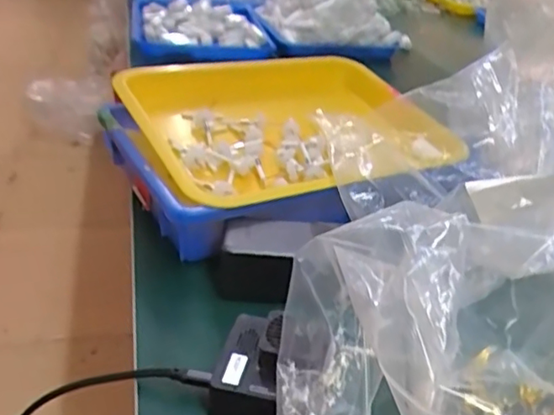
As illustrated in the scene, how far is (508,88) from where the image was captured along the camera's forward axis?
21.51 inches

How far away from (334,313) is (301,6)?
0.900 metres

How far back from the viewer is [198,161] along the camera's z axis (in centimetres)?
54.9

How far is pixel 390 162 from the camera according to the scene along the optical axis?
0.612 m

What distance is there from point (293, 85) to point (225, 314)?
382 mm

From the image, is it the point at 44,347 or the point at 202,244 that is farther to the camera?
the point at 44,347

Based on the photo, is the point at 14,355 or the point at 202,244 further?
the point at 14,355

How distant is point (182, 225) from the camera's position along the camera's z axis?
18.97 inches

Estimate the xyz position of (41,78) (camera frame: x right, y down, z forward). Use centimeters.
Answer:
(-90.7, -49.8, 229.0)

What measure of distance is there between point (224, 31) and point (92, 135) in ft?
4.130

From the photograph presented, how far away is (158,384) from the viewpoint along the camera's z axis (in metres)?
0.393

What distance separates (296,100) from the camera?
2.542ft

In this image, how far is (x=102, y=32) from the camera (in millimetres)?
2511

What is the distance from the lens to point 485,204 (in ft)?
1.231

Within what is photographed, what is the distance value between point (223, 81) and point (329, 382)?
1.459 ft

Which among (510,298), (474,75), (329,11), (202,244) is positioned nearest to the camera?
(510,298)

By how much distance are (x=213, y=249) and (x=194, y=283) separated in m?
0.036

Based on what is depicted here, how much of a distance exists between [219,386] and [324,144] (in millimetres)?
314

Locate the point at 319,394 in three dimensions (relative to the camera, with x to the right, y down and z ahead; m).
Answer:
(0.025, 0.113, 0.348)

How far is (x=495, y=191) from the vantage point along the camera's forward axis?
0.370m

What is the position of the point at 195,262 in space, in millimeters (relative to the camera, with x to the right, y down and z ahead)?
(-71, 48, 512)

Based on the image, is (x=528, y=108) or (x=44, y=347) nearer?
(x=528, y=108)

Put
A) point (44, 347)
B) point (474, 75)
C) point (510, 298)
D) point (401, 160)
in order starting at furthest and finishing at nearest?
point (44, 347) > point (401, 160) > point (474, 75) > point (510, 298)
